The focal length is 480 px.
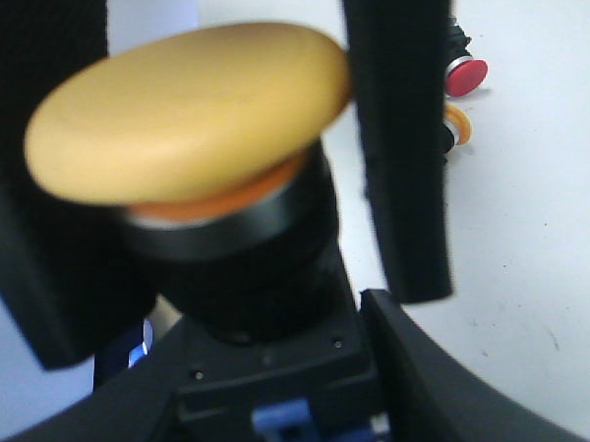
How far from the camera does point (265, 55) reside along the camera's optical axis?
0.067m

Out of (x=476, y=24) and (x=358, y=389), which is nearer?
(x=358, y=389)

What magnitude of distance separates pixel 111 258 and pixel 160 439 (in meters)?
0.043

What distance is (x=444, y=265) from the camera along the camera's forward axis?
0.084m

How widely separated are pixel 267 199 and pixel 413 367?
0.037 meters

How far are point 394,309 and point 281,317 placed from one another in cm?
3.1

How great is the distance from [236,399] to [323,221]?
1.24 inches

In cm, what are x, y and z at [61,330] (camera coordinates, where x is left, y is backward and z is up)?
(4.4, -9.3, -2.1)

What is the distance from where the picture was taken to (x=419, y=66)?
0.061 metres

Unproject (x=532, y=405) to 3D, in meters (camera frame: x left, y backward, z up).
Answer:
(-0.155, -0.323, -0.120)

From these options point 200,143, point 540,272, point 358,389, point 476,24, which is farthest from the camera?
point 476,24

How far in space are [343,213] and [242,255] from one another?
28.8cm

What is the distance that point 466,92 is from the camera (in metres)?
0.423

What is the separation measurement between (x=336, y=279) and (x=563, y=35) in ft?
1.511

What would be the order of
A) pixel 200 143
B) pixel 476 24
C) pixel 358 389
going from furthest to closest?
1. pixel 476 24
2. pixel 358 389
3. pixel 200 143

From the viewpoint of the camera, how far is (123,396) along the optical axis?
70 millimetres

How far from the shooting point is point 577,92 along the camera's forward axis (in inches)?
16.37

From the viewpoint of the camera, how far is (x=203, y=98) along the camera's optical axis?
64 mm

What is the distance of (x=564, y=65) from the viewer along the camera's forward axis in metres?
0.428

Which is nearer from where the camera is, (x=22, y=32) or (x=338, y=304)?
(x=22, y=32)

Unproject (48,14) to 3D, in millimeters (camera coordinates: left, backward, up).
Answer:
(38, -75, 32)

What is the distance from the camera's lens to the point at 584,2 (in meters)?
0.465

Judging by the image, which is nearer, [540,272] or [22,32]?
[22,32]
